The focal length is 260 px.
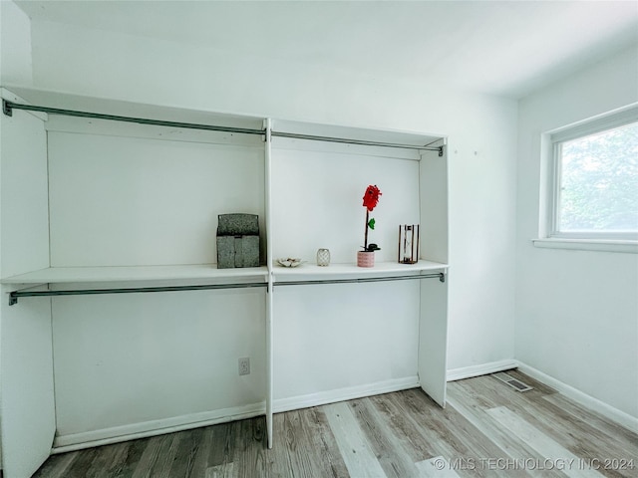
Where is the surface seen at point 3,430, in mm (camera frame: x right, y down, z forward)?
(-1353, 823, 1121)

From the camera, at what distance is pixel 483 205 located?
2.19 m

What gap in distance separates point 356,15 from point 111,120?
1431 mm

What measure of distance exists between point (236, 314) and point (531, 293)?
2.37 metres

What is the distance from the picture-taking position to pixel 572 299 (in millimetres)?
1913

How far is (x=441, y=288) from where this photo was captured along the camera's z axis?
71.4 inches

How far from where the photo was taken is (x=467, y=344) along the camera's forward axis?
217 centimetres

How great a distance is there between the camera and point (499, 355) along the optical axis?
2287 millimetres

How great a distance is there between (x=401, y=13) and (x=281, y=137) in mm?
901

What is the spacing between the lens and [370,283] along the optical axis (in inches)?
75.3

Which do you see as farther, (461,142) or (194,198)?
(461,142)

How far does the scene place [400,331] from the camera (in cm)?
201

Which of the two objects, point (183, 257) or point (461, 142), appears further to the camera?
point (461, 142)

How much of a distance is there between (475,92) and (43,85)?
2.86m

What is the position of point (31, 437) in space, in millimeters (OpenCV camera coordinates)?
(-1394, 964, 1268)

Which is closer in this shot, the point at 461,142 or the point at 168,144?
the point at 168,144

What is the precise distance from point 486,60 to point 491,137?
680 millimetres

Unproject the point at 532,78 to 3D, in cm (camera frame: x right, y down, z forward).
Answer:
(158, -119, 193)

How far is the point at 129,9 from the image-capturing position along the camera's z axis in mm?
1312

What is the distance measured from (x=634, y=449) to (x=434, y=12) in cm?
260

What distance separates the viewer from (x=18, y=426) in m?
1.19
